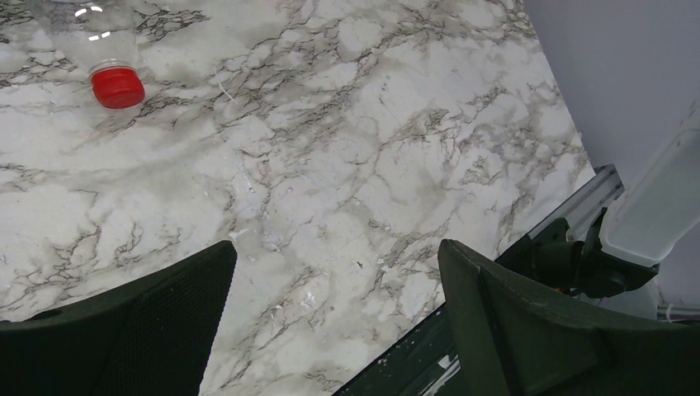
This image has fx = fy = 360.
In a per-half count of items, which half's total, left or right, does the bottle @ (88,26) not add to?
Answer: right
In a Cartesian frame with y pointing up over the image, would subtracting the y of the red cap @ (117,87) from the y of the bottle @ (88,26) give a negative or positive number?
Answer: positive
